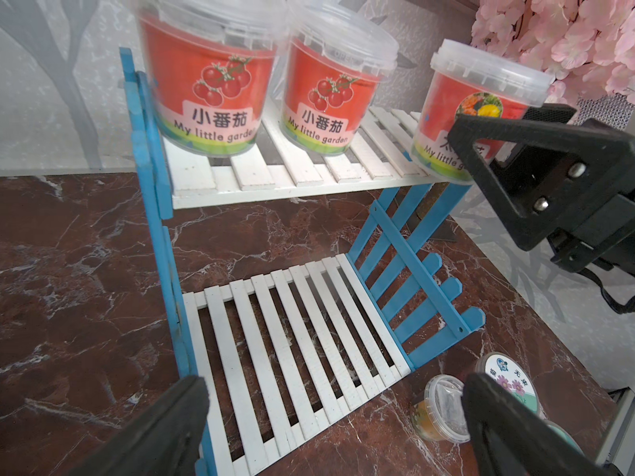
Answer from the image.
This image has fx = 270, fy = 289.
<question>Across and up/down, how far is the sunflower label at <453, 98> from where the TCP is pointing, in mm? A rough figure will do.</question>
<answer>70 mm to the right, 85 mm up</answer>
<question>How far does the hand need to go straight ahead to be even with the sunflower label at <453, 98>, in mm? A rough figure will do.</question>
<answer>113 mm</answer>
